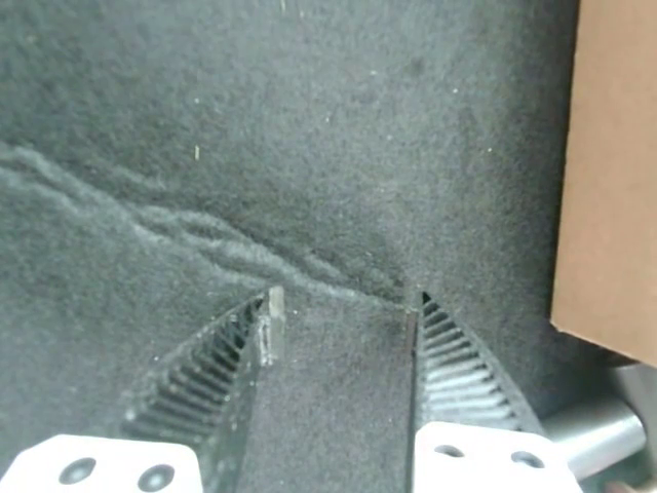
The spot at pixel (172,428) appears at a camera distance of 0.085 m.
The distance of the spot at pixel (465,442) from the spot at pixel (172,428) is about 0.052 m.
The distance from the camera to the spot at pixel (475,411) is 0.091 m.
